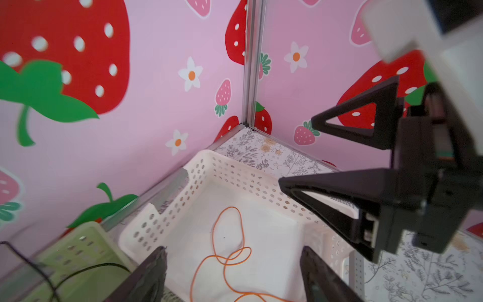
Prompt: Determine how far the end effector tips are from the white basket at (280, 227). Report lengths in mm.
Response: about 259 mm

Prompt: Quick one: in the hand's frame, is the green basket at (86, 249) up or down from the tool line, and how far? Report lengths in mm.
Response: down 135 mm

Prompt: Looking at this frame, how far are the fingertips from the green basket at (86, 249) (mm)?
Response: about 276 mm

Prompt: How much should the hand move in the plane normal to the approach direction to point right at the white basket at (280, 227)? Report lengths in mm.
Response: right 93 mm, down 169 mm

